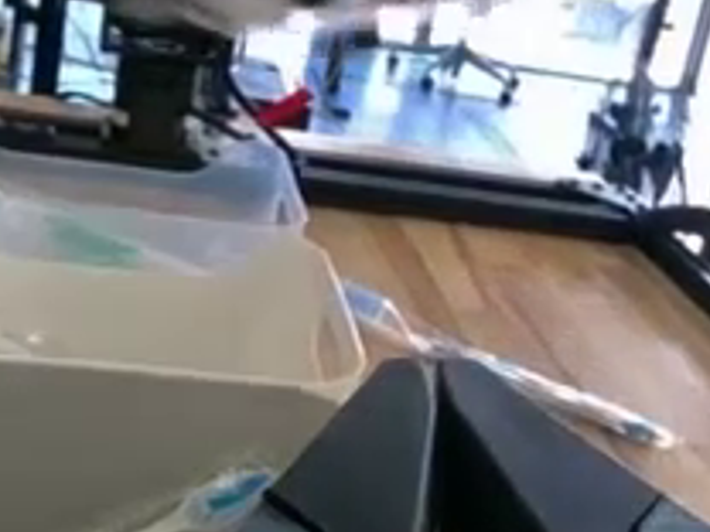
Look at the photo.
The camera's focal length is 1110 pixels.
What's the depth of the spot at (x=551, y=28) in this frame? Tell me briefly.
Along the camera's viewing axis, the spot at (x=551, y=28) is 183.4 in out.
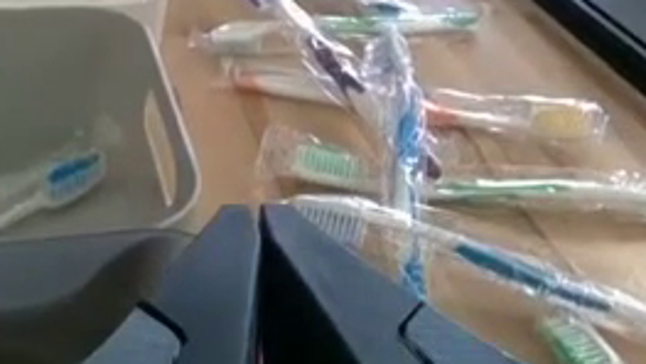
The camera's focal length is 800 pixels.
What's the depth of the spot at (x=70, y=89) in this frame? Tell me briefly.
Along the camera's viewing axis, the spot at (x=70, y=89) is 13.0 in out.
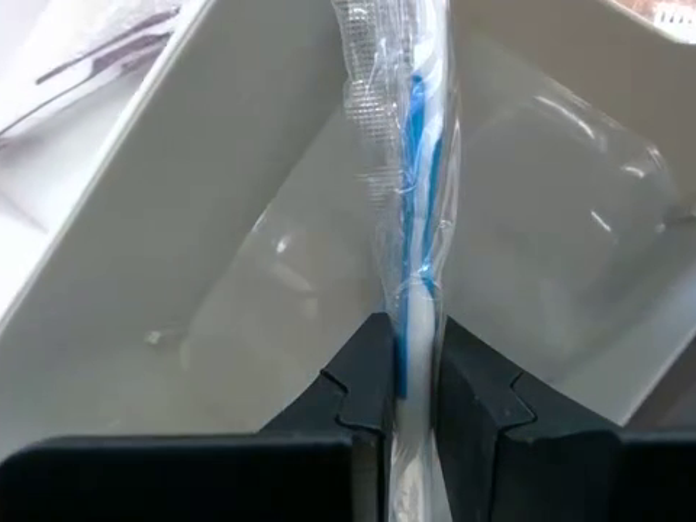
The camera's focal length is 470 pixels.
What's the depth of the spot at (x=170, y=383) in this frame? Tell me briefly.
Along the camera's viewing axis, the spot at (x=170, y=383) is 7.1 in out.
